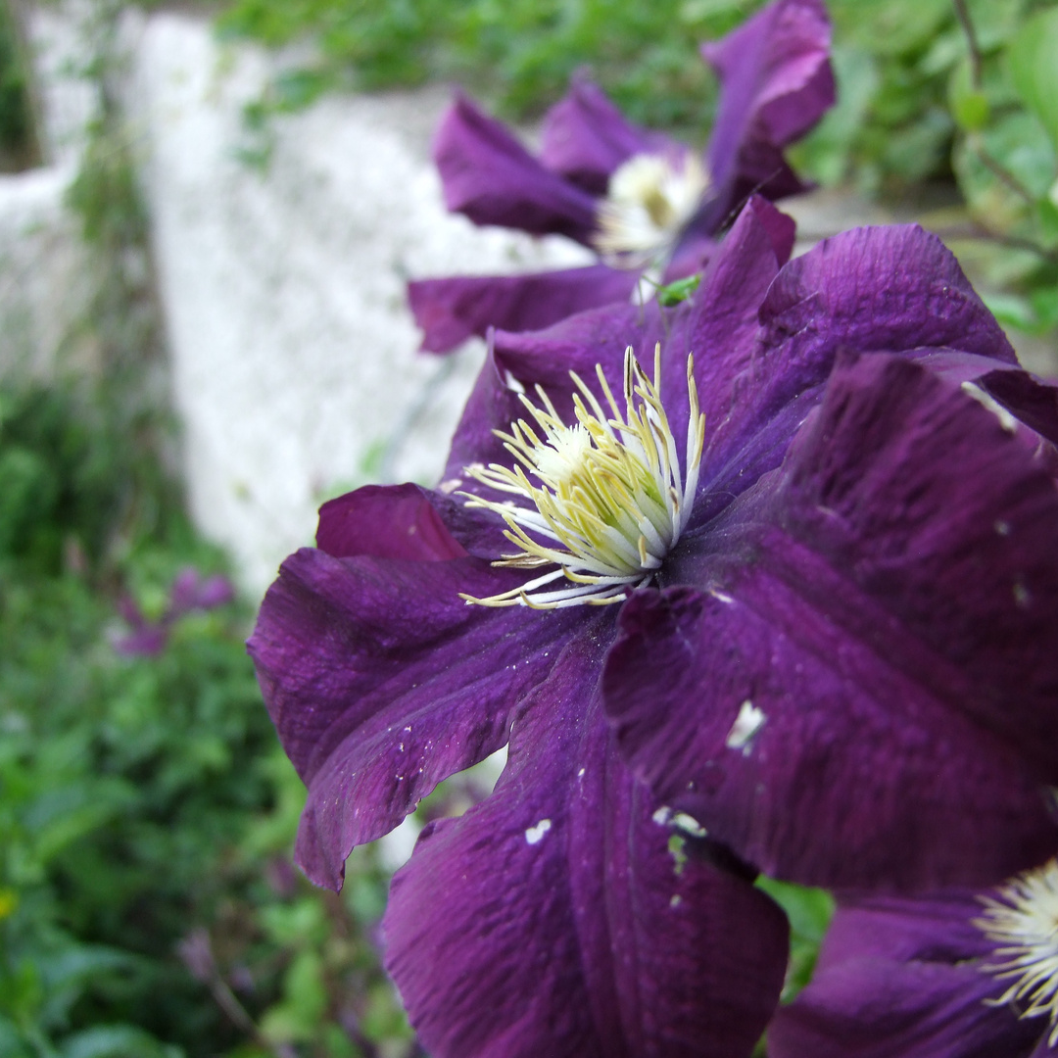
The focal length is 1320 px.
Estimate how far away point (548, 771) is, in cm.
13.9
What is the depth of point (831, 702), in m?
0.12
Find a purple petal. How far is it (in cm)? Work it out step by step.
Pixel: (879, 649)
Opposite edges: (731, 843), (1027, 458)
Size in pixels = sqrt((1027 - 731)**2 + (843 - 458)**2) = 486 px
Real size ~ 4.3 cm
Depth = focal length * real size / size in pixels = 1320 * 4.3 / 486 = 11.7 cm
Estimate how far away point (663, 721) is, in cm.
12.6
